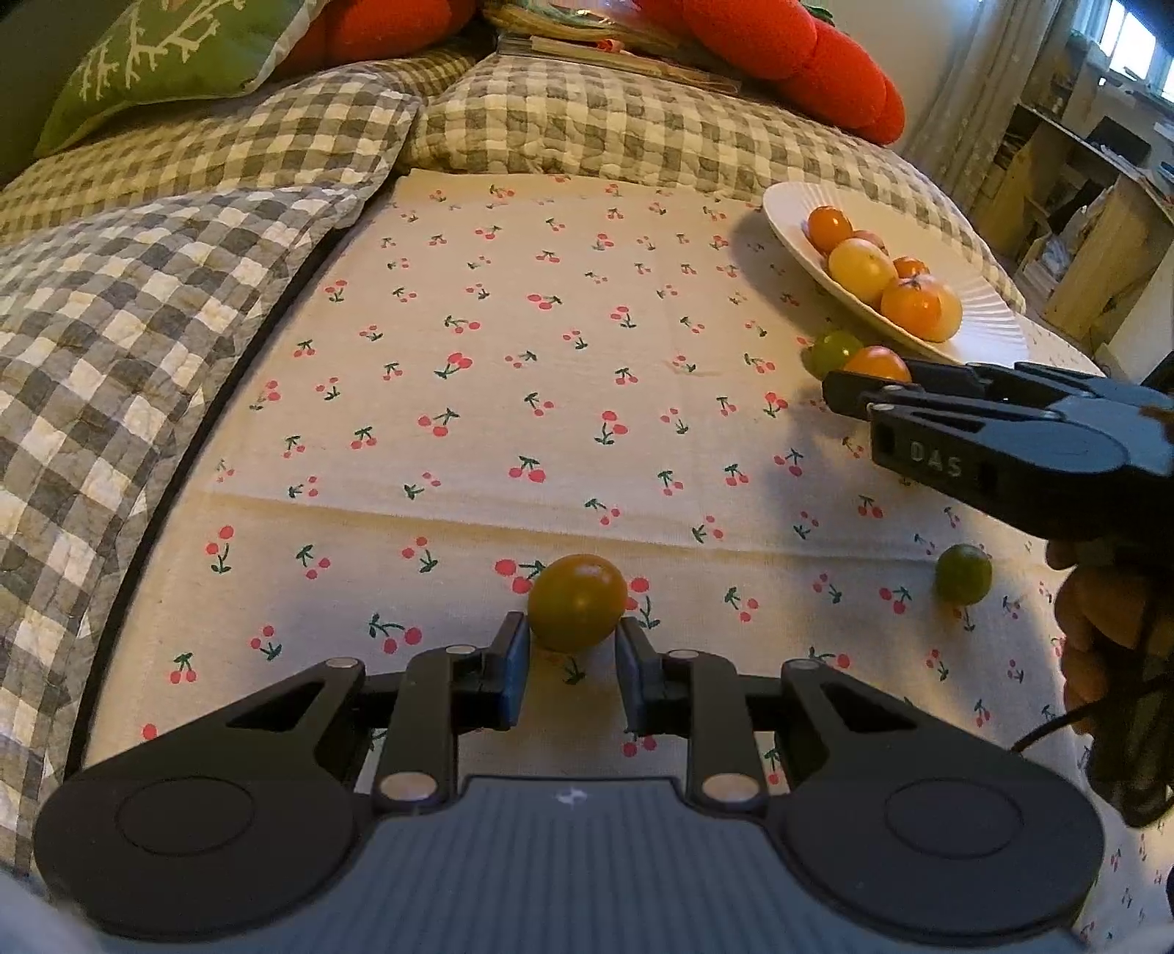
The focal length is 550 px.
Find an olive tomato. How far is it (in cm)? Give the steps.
Position in the image: (577, 602)
Opposite edges: (549, 564), (599, 642)
Span in the image = √((599 − 549)² + (642 − 564)²) = 93 px
Physical span ≈ 2.6 cm
Depth = focal length × physical span ÷ span in the image = 550 × 2.6 ÷ 93 = 15.4 cm
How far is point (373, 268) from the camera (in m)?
0.272
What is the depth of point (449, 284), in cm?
27.1
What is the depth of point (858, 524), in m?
0.214
